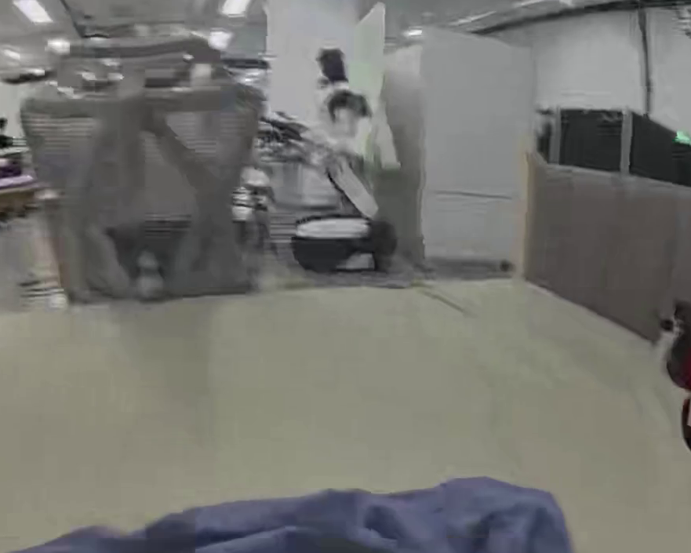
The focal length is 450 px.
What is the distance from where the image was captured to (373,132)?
11.931ft

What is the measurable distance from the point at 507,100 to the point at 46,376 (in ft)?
11.447

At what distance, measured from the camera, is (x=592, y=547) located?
0.355 meters

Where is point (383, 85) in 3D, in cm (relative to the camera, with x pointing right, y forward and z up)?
(37.9, 372.5, 165.5)

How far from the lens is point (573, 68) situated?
6.172 meters

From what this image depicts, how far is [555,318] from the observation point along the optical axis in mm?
999

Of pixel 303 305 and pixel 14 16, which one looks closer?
pixel 303 305

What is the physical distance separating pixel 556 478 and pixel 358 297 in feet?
2.181

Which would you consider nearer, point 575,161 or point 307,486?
point 307,486

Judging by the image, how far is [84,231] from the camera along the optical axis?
36.04 inches

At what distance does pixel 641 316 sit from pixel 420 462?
0.778m

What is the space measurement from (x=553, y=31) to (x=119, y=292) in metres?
8.012

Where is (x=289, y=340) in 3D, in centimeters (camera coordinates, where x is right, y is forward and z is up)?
(-10.0, 79.2, -11.4)

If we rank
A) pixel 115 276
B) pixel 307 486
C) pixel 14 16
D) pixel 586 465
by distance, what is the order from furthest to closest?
pixel 14 16, pixel 115 276, pixel 586 465, pixel 307 486

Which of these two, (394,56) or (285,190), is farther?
(285,190)

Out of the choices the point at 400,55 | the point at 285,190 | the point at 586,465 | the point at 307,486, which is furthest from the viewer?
the point at 285,190

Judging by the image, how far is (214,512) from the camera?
354 millimetres

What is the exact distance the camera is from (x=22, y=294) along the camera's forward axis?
2.430 meters

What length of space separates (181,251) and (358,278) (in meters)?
2.070

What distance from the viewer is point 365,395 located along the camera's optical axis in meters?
0.621

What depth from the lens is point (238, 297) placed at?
1.003 metres

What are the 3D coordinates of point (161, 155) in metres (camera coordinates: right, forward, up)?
(-0.355, 0.821, 0.251)

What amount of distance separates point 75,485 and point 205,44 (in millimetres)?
800
